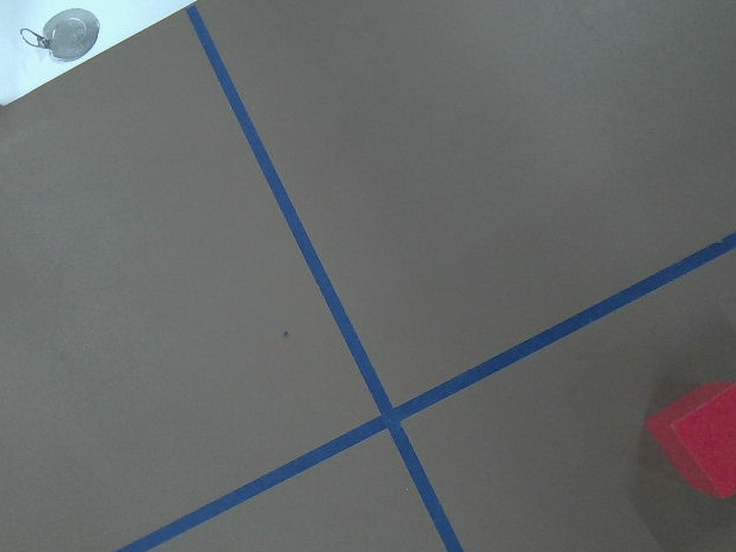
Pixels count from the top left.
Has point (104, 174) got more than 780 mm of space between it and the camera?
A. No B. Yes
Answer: A.
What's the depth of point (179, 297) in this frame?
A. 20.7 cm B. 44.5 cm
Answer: B.
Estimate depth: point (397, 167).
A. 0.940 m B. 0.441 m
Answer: B.
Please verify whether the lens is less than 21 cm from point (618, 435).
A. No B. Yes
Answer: A.
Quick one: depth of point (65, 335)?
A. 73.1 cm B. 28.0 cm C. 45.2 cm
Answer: C.
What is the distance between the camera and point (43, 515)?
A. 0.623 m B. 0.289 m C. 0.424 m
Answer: C.
